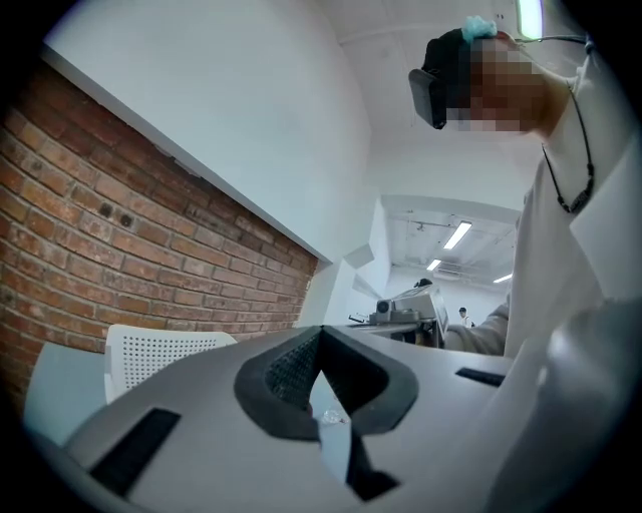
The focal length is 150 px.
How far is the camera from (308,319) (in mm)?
1054

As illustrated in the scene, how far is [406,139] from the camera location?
4.411 ft

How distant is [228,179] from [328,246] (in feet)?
2.316

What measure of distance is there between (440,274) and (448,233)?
274.2 cm

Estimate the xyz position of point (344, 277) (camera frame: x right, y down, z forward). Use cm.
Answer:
(18.6, 18.1, 118.5)

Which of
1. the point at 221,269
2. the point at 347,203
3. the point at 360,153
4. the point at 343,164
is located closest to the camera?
the point at 221,269

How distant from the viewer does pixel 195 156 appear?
0.282m

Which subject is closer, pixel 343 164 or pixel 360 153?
pixel 343 164

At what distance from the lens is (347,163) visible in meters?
1.042

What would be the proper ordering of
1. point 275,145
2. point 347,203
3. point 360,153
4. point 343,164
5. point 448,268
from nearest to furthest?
point 275,145
point 343,164
point 347,203
point 360,153
point 448,268

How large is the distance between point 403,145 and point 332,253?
4.871 feet

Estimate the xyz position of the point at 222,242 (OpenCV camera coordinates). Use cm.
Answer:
(-38.8, -4.5, 53.0)

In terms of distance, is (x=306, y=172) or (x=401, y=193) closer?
(x=306, y=172)

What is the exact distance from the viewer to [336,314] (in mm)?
1171

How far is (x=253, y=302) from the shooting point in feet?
2.321

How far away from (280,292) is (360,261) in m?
0.725

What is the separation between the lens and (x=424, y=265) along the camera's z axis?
4.981m

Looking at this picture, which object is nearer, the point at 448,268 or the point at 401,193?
the point at 401,193

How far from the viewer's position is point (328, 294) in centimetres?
105.7

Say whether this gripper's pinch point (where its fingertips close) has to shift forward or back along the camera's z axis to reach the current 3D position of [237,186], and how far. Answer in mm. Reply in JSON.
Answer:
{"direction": "forward", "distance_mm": 301}

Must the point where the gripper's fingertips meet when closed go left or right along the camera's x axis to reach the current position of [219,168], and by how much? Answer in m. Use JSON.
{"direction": "left", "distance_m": 0.298}

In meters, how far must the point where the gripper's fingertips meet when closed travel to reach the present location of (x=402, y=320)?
0.124

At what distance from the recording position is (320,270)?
3.760 ft

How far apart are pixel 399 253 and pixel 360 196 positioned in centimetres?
455.1

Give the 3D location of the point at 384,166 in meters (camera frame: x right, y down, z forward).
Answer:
(0.644, -0.892, 1.343)

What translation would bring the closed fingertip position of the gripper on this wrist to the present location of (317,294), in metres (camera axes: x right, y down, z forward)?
(-0.035, 0.239, 0.980)

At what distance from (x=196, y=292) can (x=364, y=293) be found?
2914 millimetres
